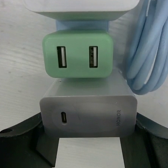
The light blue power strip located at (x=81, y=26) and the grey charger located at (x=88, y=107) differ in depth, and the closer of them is the grey charger.
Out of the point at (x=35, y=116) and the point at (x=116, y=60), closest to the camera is the point at (x=35, y=116).
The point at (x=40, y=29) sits 6 inches from the camera.
